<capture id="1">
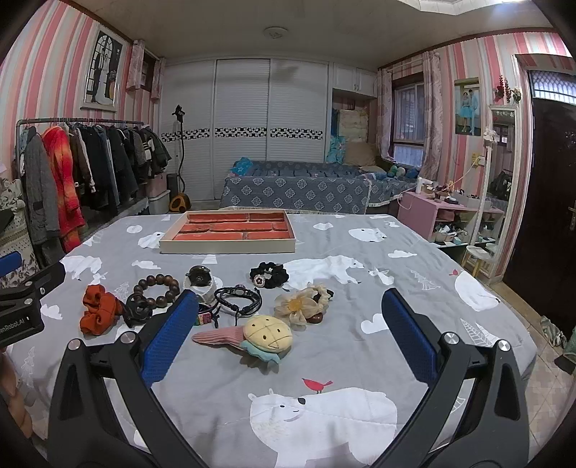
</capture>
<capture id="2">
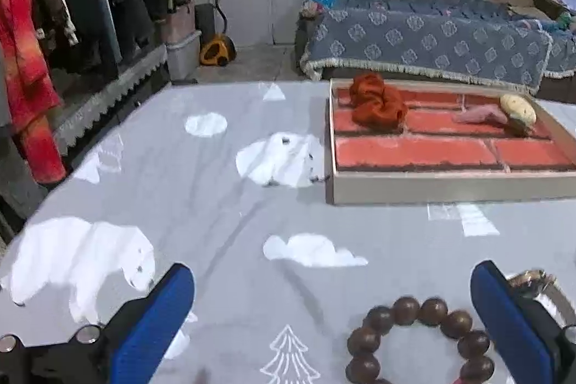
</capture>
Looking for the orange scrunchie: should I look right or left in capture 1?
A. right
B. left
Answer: B
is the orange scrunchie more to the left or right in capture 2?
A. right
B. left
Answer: A
